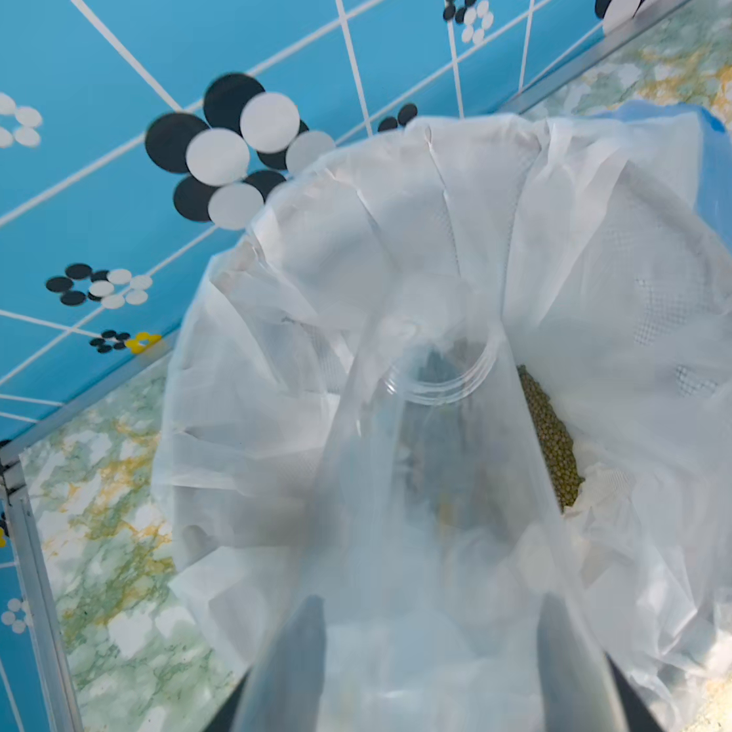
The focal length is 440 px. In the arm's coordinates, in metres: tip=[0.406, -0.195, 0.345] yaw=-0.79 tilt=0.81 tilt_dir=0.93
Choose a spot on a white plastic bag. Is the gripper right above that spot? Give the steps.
White plastic bag: at (549, 211)
Spot straight below the gripper: (477, 550)
Offset right in the picture ≈ 0.050 m
Offset up in the picture ≈ 0.156 m
Picture right, in the arm's axes = (cos(yaw), sin(yaw)) = (cos(-0.79), sin(-0.79)) = (0.704, -0.710)
Picture up, in the arm's axes = (-sin(yaw), cos(yaw)) = (0.710, 0.704)
Move = offset right * picture right + offset up * picture up = 0.050 * (0.704, -0.710) + 0.156 * (0.710, 0.704) = (0.146, 0.074) m
Goal = tip + move = (0.406, -0.195) + (0.146, 0.074) = (0.552, -0.121) m
Length of the move = sqrt(0.146^2 + 0.074^2) = 0.164 m
Lined up (within 0.02 m)? 0.164 >= 0.02, so no
